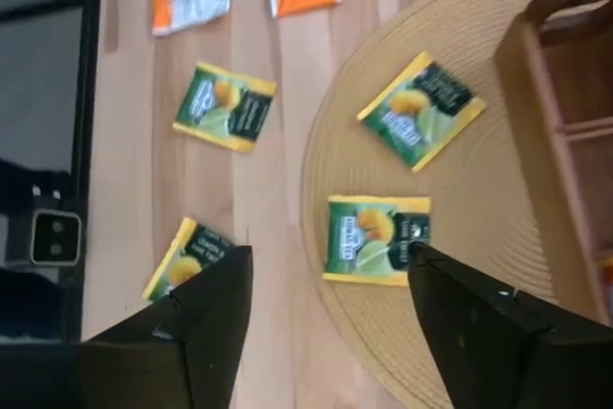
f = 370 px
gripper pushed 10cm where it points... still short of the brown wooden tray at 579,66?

yes

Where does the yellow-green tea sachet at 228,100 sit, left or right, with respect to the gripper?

left

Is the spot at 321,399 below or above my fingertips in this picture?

below

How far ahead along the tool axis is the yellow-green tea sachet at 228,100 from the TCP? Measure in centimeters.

23.6cm

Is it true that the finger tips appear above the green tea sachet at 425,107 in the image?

no

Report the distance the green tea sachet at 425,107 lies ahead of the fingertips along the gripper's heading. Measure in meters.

0.197m

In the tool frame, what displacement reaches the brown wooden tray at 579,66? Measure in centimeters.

right 18.9cm, up 5.4cm, forward 18.7cm

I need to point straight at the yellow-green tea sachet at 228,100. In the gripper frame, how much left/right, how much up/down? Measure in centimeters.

left 7.6cm, up 2.5cm

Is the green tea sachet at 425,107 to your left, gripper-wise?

no

